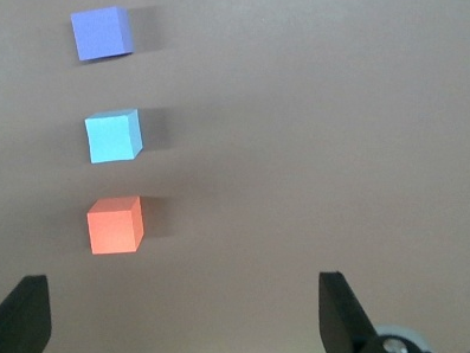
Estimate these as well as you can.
Operator: To pick up the orange block at 115,219, how wide is it across?
Robot: Roughly 0.075 metres
Operator: What depth would a depth sensor at the camera report for the blue block at 113,130?
Robot: Roughly 0.600 metres
Operator: I'd like the distance from the camera to the orange block at 115,219.
Robot: Roughly 0.629 metres
